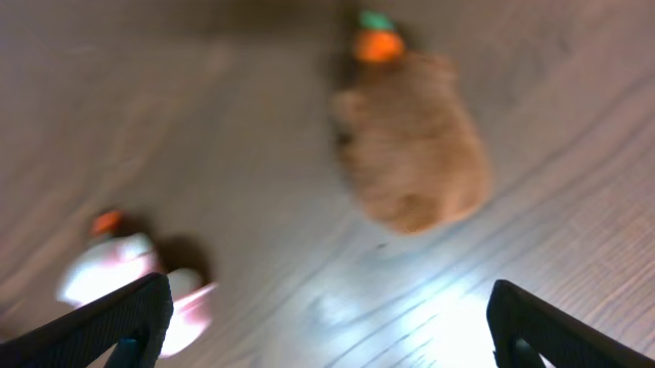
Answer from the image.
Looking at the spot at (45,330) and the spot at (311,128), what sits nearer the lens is the spot at (45,330).
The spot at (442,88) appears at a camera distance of seven inches.
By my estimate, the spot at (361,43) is eight inches from the camera.
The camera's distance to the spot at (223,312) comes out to eleven inches.
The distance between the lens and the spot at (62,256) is eleven inches.
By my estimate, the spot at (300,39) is ten inches from the camera.
